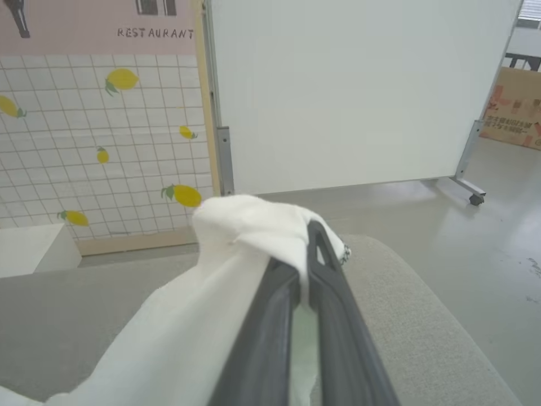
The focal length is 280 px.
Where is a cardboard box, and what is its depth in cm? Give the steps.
Pixel: (531, 107)
Opposite edges: (520, 145), (538, 72)
Span in pixels = √((538 - 520)² + (145 - 72)²) = 75 px
True span ≈ 50.9 cm
Depth = focal length × true span / span in pixels = 280 × 50.9 / 75 = 190.0 cm
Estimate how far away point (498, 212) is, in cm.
132.9
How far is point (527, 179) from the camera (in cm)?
162.6
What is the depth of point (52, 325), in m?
0.333
